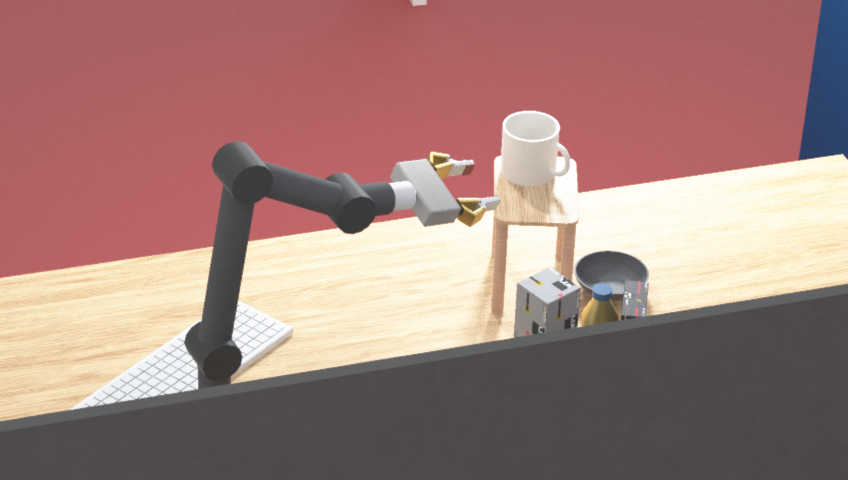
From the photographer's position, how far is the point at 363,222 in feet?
10.48

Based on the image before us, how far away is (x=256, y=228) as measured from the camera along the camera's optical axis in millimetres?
5468

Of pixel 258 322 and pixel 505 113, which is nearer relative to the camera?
pixel 258 322

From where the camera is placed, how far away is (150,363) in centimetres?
348.1

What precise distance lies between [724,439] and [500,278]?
2.254 ft

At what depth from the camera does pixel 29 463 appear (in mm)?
2682

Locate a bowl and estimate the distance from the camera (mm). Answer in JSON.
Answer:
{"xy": [609, 271], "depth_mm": 3729}

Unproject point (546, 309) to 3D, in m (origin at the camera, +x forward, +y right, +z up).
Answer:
(3.337, 0.183, -0.104)

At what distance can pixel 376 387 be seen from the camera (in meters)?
2.77

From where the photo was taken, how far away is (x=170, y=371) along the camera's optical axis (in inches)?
136.46

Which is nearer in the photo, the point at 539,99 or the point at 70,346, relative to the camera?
the point at 70,346

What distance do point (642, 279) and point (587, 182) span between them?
199.4 centimetres

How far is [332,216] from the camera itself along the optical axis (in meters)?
3.18

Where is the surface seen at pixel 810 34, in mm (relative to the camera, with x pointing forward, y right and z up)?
(6323, 1096, 583)

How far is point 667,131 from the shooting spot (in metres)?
5.88

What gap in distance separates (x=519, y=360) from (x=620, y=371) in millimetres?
147

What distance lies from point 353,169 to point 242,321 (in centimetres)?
214.5

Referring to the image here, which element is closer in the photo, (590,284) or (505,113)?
(590,284)
